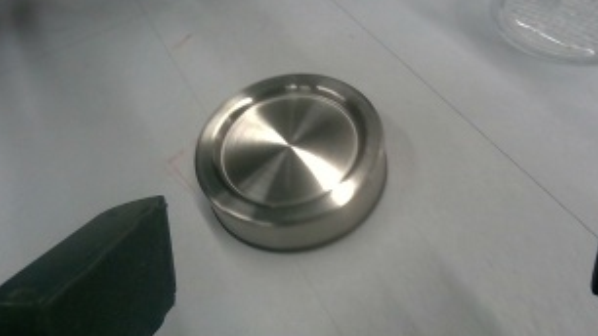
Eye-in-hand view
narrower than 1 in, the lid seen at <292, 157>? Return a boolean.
false

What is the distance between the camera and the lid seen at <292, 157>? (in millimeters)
155

